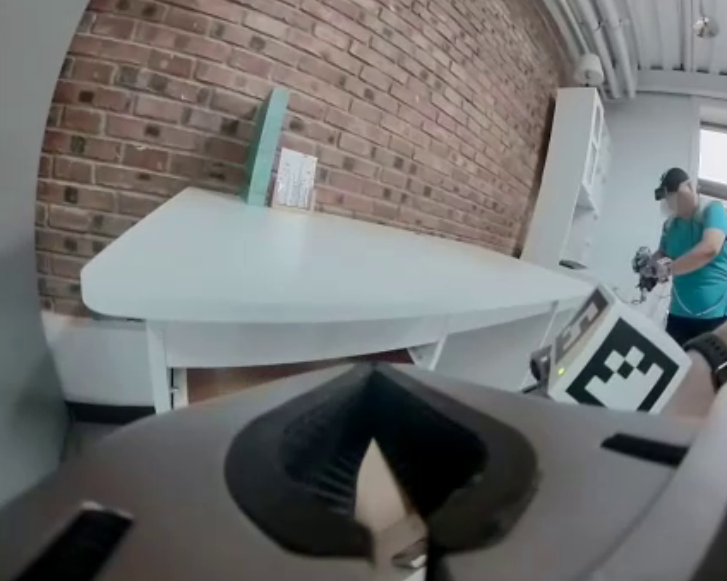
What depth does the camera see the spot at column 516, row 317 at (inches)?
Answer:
Roughly 17 inches from the viewpoint.
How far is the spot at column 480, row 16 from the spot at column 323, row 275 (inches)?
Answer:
Estimated: 54 inches.
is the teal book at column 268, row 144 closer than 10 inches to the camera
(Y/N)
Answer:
N
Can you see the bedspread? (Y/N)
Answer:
N
